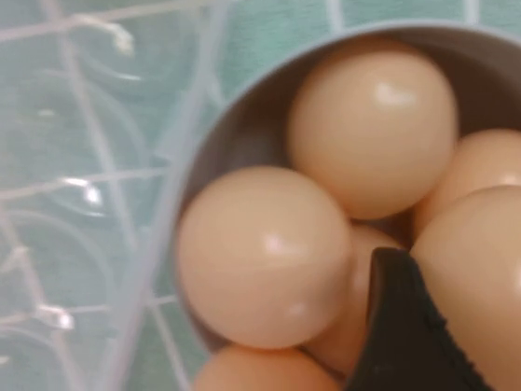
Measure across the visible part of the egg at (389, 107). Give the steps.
True span ≈ 3.9 cm
Endpoints: (322, 185), (431, 60)
Span in the image = √((431 - 322)² + (185 - 60)²) = 166 px
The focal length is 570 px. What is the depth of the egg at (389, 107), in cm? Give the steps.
Distance from the camera = focal length · true span / span in the image = 570 · 3.9 / 166 = 13.4 cm
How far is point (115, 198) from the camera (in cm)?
18.4
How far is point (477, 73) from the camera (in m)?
0.156
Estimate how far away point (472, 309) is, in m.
0.104
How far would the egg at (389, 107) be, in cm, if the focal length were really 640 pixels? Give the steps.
Distance from the camera = focal length · true span / span in the image = 640 · 3.9 / 166 = 15.0 cm
